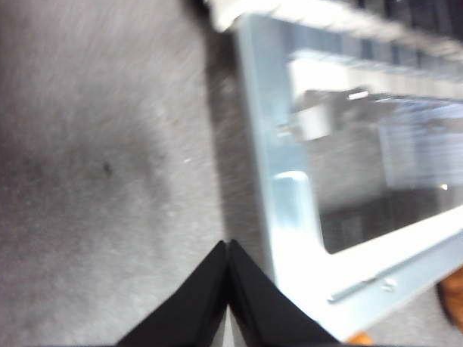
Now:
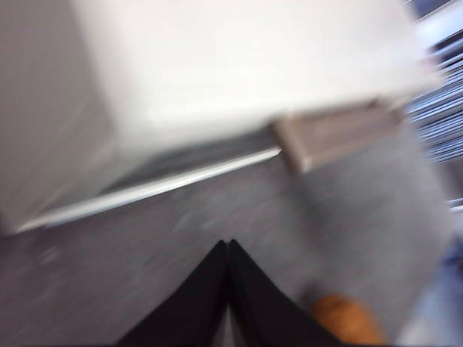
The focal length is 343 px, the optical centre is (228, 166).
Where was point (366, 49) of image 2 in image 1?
out of view
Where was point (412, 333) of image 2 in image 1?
out of view
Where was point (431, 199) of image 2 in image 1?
out of view
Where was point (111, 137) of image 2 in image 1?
moved
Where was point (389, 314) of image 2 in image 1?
out of view
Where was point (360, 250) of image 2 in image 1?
out of view
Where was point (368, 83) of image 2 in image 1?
out of view
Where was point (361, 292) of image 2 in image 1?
out of view
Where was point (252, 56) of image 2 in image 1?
out of view
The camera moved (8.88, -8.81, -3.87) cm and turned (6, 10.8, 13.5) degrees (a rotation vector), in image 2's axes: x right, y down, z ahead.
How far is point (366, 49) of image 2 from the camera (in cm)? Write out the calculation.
Match in image 1: out of view, so can't triangulate
Depth by eye ≈ 22.3 cm
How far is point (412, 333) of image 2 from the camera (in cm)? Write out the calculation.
Match in image 1: out of view, so can't triangulate
Depth by eye ≈ 55.7 cm
